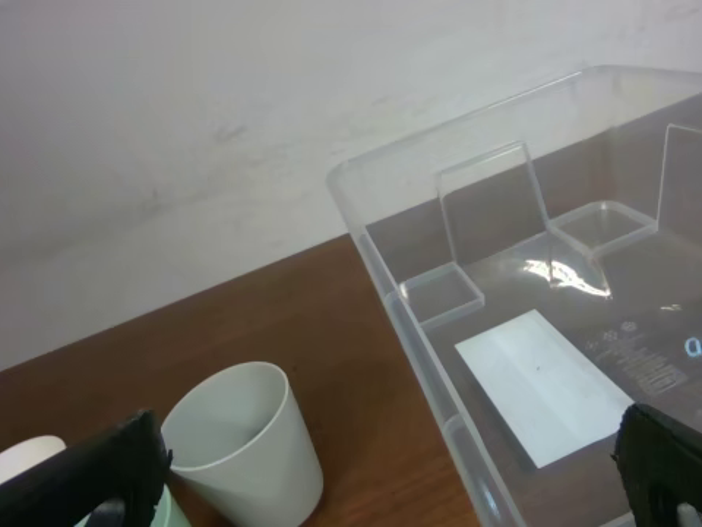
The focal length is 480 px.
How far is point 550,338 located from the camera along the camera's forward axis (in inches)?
13.30

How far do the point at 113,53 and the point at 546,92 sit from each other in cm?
44.6

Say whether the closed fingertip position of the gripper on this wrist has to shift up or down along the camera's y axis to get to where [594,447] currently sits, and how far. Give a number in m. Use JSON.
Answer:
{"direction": "down", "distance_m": 0.071}

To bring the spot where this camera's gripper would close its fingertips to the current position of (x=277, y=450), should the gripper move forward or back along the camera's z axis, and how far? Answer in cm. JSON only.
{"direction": "forward", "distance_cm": 16.1}

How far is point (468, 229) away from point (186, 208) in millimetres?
348

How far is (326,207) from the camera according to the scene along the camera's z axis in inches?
24.55

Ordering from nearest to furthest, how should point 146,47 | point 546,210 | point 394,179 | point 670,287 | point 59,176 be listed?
point 670,287, point 394,179, point 546,210, point 146,47, point 59,176

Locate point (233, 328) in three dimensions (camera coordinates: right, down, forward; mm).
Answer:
(-127, 71, 531)

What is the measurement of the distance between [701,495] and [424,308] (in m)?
0.365

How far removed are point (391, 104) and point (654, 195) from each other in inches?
12.51

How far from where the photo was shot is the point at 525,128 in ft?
1.406

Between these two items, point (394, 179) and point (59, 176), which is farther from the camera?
point (59, 176)

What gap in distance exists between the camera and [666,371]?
0.921ft

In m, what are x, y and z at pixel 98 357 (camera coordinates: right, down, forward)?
(-0.295, 0.111, 0.585)

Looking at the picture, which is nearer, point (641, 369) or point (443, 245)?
point (641, 369)

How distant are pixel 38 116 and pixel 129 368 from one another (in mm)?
288

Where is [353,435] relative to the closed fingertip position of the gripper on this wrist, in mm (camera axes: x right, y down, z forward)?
(-6, 88, 243)

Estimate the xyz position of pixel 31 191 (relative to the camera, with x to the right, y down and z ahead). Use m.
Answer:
(-0.360, -0.082, 0.570)

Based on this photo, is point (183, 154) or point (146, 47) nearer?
point (146, 47)

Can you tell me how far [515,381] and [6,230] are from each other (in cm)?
58.7

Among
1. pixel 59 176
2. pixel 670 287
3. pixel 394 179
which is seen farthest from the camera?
pixel 59 176

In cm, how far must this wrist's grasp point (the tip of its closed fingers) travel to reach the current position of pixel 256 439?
16.9

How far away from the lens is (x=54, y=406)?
1.720 feet

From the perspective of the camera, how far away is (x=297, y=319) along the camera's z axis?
49.8 centimetres

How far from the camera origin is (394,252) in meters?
0.458

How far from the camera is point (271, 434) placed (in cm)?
25.1

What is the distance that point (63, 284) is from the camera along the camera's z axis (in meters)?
0.619
